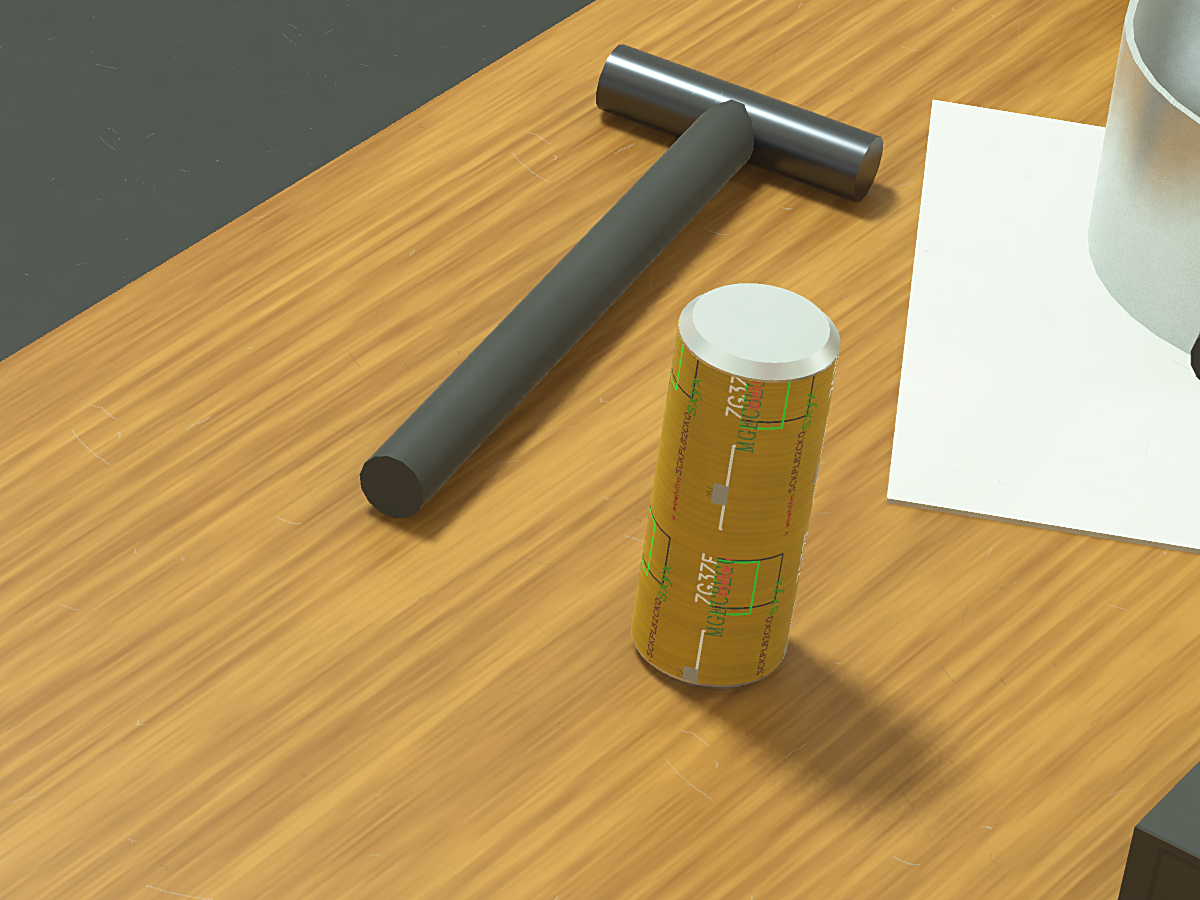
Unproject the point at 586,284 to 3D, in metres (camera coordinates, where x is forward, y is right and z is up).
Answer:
(1.925, -0.005, 0.060)

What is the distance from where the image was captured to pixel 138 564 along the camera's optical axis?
5.899ft

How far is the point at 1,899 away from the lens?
1652 millimetres

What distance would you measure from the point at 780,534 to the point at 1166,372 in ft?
0.89

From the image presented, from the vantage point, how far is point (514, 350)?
188.4 cm

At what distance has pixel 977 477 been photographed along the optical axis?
1894mm

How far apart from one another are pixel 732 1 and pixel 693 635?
45.4 cm

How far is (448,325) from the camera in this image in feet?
6.35

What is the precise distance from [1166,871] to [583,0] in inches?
79.30

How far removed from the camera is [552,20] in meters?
3.62

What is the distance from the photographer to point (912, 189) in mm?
2048

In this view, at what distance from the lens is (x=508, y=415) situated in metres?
1.88

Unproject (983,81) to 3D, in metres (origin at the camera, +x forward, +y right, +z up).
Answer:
(2.119, 0.153, 0.147)

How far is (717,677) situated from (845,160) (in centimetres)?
31.4

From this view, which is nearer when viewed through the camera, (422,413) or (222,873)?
(222,873)

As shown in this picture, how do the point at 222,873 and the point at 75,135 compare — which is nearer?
the point at 222,873

